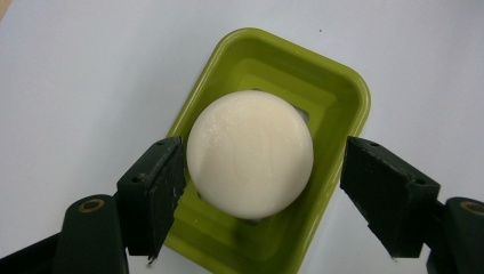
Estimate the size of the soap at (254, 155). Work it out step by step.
Physical size ~ 6.5 cm
Opposite edges: (193, 125), (307, 182)
Size in pixels = sqrt((307 - 193)**2 + (182 - 125)**2) = 127 px
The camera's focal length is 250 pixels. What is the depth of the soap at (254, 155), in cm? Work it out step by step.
Depth = focal length * physical size / size in pixels = 250 * 6.5 / 127 = 12.8 cm
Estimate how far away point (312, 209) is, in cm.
12.7
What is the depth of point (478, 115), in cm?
16.7
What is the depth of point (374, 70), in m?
0.17
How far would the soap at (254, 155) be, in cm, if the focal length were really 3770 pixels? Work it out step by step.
Depth = focal length * physical size / size in pixels = 3770 * 6.5 / 127 = 193.0 cm
